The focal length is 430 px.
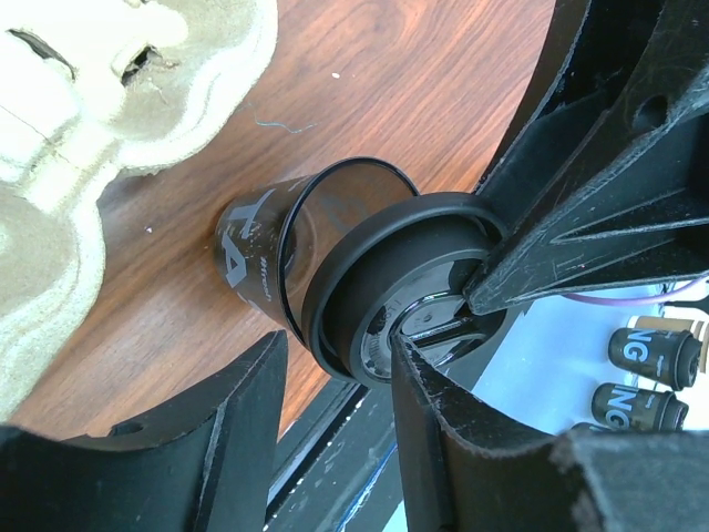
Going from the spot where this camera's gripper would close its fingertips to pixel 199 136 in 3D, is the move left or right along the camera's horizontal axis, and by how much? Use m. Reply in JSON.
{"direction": "left", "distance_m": 0.049}

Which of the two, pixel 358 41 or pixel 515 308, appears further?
pixel 515 308

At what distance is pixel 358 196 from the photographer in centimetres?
17.5

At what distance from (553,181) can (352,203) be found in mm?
74

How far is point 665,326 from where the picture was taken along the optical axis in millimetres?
690

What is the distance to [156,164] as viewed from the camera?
144 mm

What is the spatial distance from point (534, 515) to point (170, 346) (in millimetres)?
222

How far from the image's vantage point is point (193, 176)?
224 mm

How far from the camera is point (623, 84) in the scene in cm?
13.9

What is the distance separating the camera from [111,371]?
209mm

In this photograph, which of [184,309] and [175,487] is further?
[184,309]

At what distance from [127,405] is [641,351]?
0.70 m

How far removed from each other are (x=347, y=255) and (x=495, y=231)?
0.181 feet

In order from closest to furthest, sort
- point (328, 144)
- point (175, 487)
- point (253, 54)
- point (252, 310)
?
point (175, 487) < point (253, 54) < point (252, 310) < point (328, 144)

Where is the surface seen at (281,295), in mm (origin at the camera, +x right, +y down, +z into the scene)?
(-29, 10, 160)

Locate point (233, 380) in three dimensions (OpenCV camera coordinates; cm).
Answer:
(-2.9, 2.5, 9.7)

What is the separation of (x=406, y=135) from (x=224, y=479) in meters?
0.29

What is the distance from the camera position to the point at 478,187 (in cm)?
16.3

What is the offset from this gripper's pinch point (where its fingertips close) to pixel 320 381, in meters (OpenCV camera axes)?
(-0.020, 0.054, 0.152)

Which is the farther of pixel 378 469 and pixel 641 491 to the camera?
pixel 378 469

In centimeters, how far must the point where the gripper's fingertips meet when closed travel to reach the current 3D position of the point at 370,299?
2.1

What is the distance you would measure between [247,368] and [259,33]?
13.0 centimetres

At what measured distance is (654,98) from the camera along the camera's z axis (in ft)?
0.35

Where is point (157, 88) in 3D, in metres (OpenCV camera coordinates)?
(-0.077, -0.068, 0.161)

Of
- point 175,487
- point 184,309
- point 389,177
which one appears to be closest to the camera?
point 175,487

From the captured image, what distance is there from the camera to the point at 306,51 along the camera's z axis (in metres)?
0.26

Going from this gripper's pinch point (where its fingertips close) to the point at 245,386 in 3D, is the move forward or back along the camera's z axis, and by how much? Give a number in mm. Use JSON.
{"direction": "back", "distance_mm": 54}
